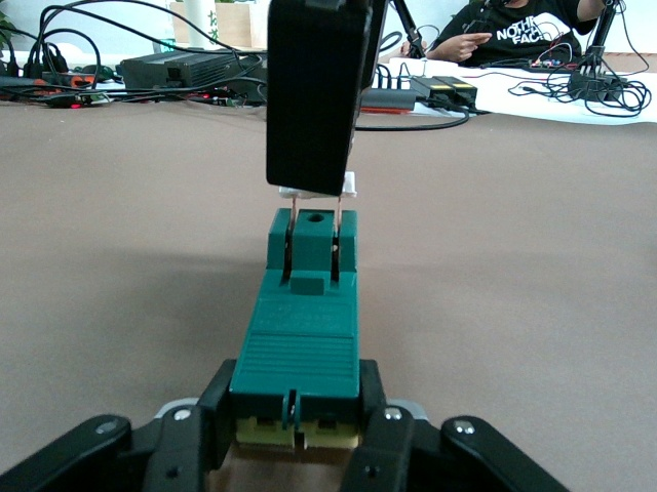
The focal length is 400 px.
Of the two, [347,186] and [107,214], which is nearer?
[347,186]

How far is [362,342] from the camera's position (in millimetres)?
187

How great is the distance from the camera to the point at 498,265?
0.244 m

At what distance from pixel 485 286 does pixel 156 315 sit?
17.9 centimetres

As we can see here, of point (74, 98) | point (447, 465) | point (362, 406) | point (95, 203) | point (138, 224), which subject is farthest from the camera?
point (74, 98)

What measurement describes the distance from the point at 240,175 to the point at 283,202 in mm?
71

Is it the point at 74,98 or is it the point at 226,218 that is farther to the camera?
the point at 74,98

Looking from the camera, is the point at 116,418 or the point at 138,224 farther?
the point at 138,224

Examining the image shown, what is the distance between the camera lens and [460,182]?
35.9 cm

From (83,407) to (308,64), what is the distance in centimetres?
15.4

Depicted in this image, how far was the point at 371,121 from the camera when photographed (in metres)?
0.543

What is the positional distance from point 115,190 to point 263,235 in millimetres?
154

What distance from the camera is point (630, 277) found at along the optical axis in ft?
0.778

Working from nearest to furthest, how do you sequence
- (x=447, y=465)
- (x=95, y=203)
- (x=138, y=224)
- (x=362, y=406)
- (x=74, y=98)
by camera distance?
(x=447, y=465)
(x=362, y=406)
(x=138, y=224)
(x=95, y=203)
(x=74, y=98)

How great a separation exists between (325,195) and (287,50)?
2.15 inches

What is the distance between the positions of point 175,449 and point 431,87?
68.0cm

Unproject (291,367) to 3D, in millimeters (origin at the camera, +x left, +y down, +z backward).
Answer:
(14, 40, -136)

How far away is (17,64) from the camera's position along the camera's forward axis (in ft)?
2.233

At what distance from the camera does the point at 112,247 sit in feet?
0.837

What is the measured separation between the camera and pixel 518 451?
0.099 metres

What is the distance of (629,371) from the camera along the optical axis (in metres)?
0.175

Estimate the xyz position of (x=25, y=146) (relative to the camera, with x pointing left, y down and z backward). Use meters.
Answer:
(0.332, -0.113, -0.427)

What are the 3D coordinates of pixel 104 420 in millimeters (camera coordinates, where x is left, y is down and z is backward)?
(62, 47, -108)
